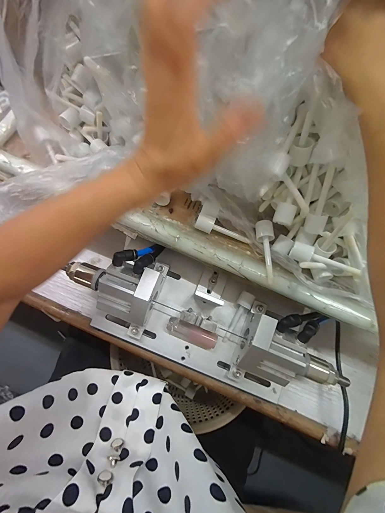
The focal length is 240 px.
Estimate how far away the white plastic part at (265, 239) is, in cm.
27.8
